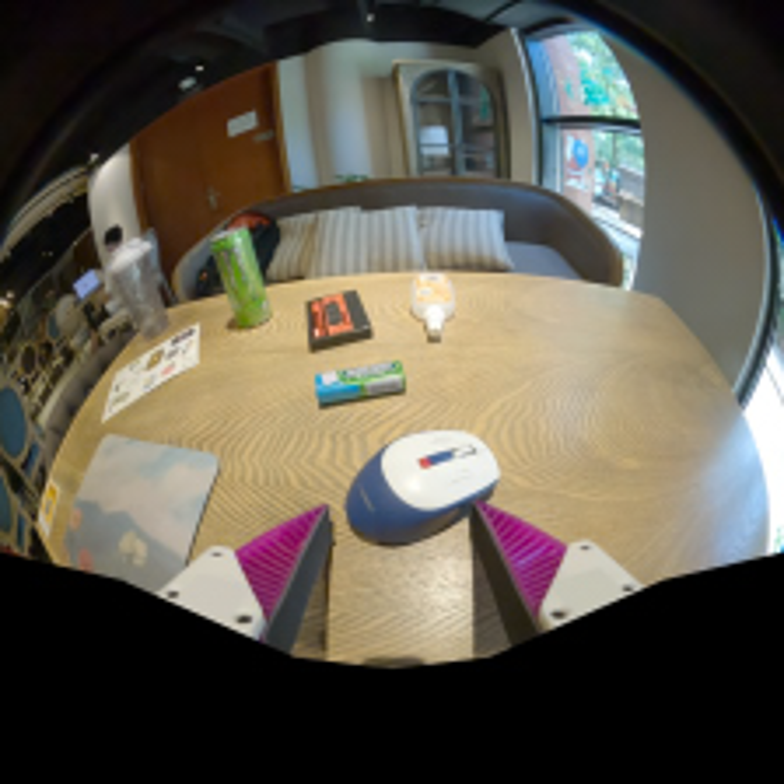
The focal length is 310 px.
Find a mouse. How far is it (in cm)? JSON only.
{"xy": [418, 484], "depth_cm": 17.7}
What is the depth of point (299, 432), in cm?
26.8
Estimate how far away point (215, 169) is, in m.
2.054
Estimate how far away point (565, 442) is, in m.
0.231
